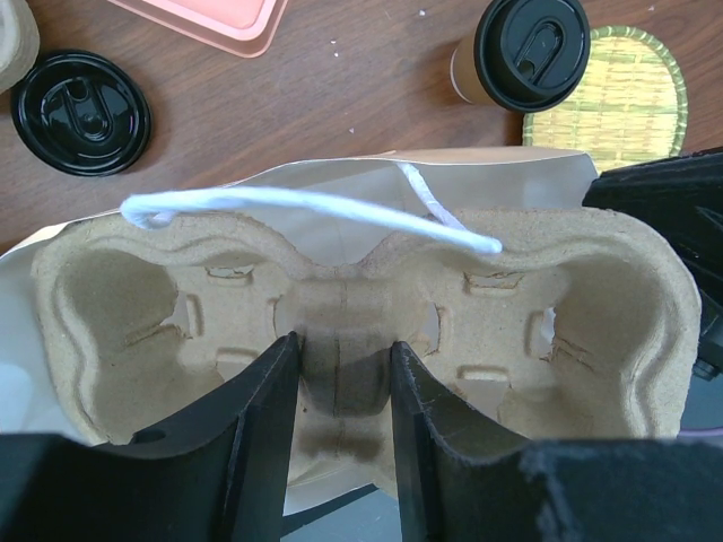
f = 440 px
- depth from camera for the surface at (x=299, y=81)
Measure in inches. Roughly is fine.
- Approx. 15 in
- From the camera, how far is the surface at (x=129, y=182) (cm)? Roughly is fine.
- Approx. 37 cm
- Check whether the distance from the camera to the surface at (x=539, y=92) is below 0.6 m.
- Yes
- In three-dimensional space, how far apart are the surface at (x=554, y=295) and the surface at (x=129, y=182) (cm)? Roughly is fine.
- Approx. 35 cm
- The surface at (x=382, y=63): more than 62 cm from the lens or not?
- No
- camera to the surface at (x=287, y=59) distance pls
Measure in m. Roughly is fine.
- Approx. 0.37 m
